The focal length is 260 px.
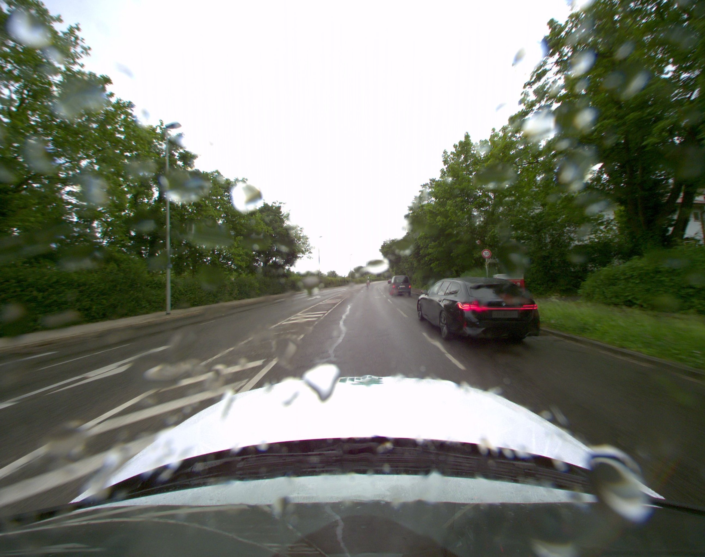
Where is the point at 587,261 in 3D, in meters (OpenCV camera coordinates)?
(14.43, -0.97, 16.56)

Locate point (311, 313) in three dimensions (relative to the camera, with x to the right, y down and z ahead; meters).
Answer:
(-1.90, 1.49, 10.79)

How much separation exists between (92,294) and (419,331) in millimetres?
13636

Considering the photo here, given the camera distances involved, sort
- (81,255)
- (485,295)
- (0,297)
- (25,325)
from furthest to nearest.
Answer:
(81,255) > (25,325) > (0,297) > (485,295)

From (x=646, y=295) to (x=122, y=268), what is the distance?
70.2ft

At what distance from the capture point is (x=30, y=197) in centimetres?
1072

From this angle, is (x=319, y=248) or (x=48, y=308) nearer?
(x=48, y=308)

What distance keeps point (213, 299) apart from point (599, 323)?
21774 millimetres

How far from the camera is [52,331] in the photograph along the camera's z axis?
9.12 meters

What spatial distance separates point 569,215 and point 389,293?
1362 centimetres

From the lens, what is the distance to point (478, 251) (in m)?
19.1

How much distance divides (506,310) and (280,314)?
8.23 meters

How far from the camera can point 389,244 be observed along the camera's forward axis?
2069 inches

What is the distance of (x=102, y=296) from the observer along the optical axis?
11.6m

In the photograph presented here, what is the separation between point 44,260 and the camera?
36.5 ft

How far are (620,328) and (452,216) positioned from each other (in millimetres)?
14232

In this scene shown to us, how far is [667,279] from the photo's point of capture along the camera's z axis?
7556 mm

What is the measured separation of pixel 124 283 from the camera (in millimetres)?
12680

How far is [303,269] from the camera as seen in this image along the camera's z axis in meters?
64.5

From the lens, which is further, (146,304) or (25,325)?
(146,304)

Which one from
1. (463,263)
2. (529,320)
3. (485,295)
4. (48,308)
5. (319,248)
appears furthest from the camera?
(319,248)

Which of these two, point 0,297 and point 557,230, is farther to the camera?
point 557,230

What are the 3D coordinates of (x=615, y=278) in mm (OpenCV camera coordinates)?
(8933, 57, 9134)
